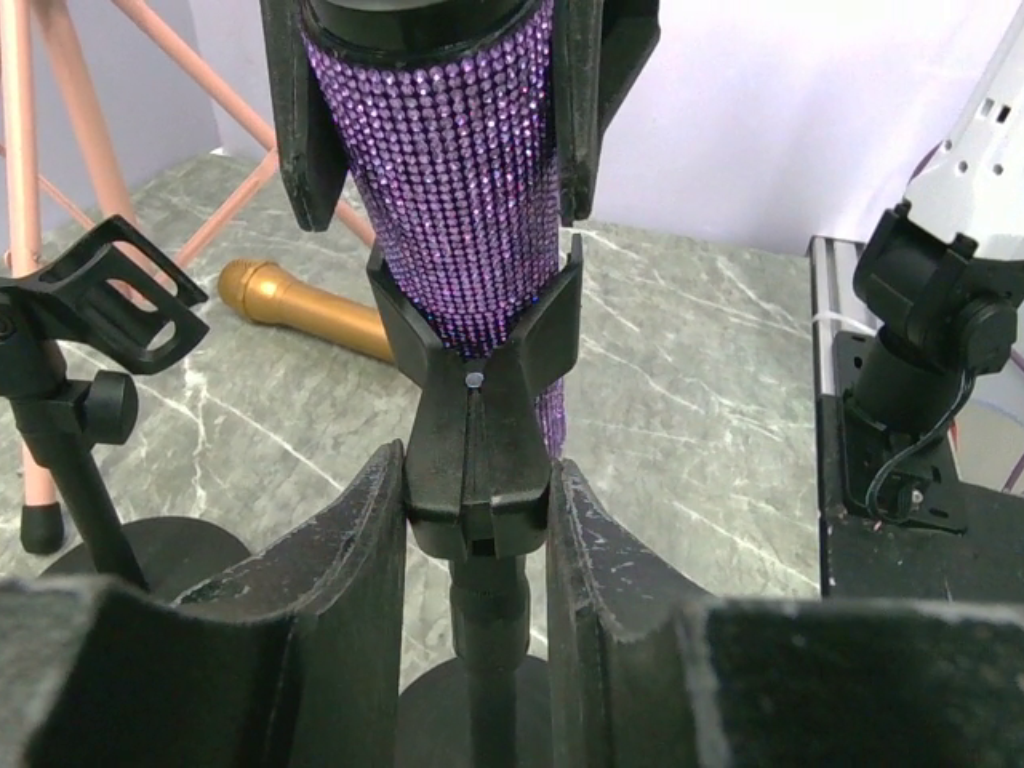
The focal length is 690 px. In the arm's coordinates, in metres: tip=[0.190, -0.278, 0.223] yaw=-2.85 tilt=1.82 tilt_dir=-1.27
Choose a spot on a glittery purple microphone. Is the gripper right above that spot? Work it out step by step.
Glittery purple microphone: at (444, 120)
Spot straight below the gripper: (486, 469)
Error right in the image ≈ -0.007 m
Error up in the image ≈ 0.001 m
Image right, in the arm's axes = (cos(yaw), sin(yaw)) = (cos(-2.85), sin(-2.85)) = (-0.958, -0.287)
Image up, in the arm's axes = (-sin(yaw), cos(yaw)) = (0.287, -0.958)
Move = error right · image right + error up · image up = -0.007 · (-0.958, -0.287) + 0.001 · (0.287, -0.958) = (0.007, 0.001) m
Target = tip + move = (0.190, -0.278) + (0.007, 0.001) = (0.197, -0.277) m
Distance to move = √(0.007² + 0.001²) = 0.007 m
Lined up (within 0.02 m)? 0.007 < 0.02, so yes
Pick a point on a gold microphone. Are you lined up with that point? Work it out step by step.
Gold microphone: at (264, 295)
Spot straight below the gripper: (486, 469)
Error right in the image ≈ -0.184 m
Error up in the image ≈ 0.351 m
Image right, in the arm's axes = (cos(yaw), sin(yaw)) = (cos(-2.85), sin(-2.85)) = (-0.958, -0.287)
Image up, in the arm's axes = (-sin(yaw), cos(yaw)) = (0.287, -0.958)
Move = error right · image right + error up · image up = -0.184 · (-0.958, -0.287) + 0.351 · (0.287, -0.958) = (0.277, -0.283) m
Target = tip + move = (0.190, -0.278) + (0.277, -0.283) = (0.467, -0.561) m
Distance to move = √(0.277² + (-0.283)²) = 0.396 m
Lined up (within 0.02 m)? 0.396 ≥ 0.02, so no
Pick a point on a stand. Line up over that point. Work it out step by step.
Stand: at (24, 212)
Spot straight below the gripper: (486, 469)
Error right in the image ≈ -0.252 m
Error up in the image ≈ 0.230 m
Image right, in the arm's axes = (cos(yaw), sin(yaw)) = (cos(-2.85), sin(-2.85)) = (-0.958, -0.287)
Image up, in the arm's axes = (-sin(yaw), cos(yaw)) = (0.287, -0.958)
Move = error right · image right + error up · image up = -0.252 · (-0.958, -0.287) + 0.230 · (0.287, -0.958) = (0.307, -0.148) m
Target = tip + move = (0.190, -0.278) + (0.307, -0.148) = (0.497, -0.426) m
Distance to move = √(0.307² + (-0.148)²) = 0.341 m
Already lined up (within 0.02 m)? 0.341 ≥ 0.02, so no
